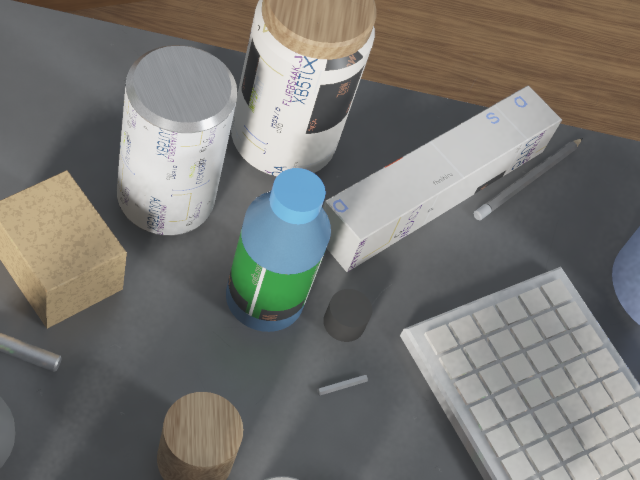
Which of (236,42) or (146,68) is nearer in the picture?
(146,68)

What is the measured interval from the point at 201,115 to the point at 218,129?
0.015 meters

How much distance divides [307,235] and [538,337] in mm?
192

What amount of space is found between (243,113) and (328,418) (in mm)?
213

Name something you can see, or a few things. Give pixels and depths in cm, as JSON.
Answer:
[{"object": "cylinder", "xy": [199, 438], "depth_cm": 64.3}, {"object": "pencil", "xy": [526, 180], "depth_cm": 83.9}]

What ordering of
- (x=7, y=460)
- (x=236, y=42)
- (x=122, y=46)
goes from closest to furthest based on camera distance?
(x=7, y=460) → (x=122, y=46) → (x=236, y=42)

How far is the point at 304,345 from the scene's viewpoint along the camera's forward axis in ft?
2.428

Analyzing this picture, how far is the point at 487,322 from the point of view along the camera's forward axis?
0.756 m

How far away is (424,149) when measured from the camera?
791 millimetres

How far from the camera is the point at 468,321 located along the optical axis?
0.754m

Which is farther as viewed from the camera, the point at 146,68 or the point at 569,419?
the point at 569,419

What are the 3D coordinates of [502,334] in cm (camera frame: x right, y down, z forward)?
(12.0, 6.2, 75.4)

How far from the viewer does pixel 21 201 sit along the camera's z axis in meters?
0.700

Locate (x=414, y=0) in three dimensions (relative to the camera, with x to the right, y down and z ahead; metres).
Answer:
(0.182, -0.462, 2.210)

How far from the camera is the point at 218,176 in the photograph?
0.737 m

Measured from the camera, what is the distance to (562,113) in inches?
83.89

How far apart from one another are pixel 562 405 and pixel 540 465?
46mm

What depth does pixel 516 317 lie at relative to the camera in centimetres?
76.3
